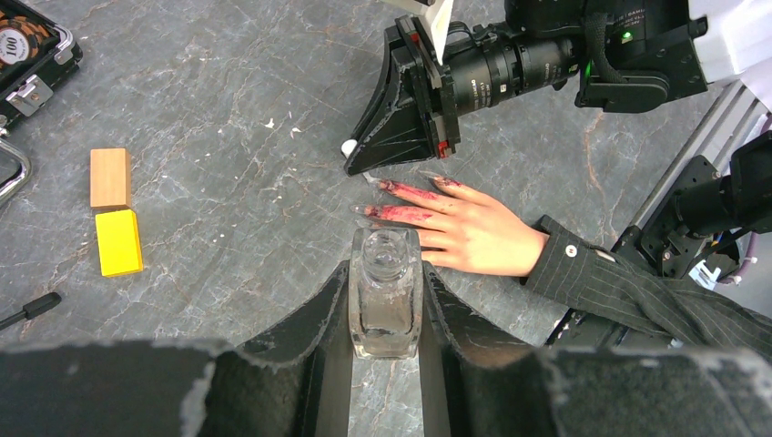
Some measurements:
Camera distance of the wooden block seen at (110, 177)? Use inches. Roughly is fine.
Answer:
13 inches.
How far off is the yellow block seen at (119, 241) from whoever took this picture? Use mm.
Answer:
307 millimetres.
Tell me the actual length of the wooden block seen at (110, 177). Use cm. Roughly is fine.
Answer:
5 centimetres.
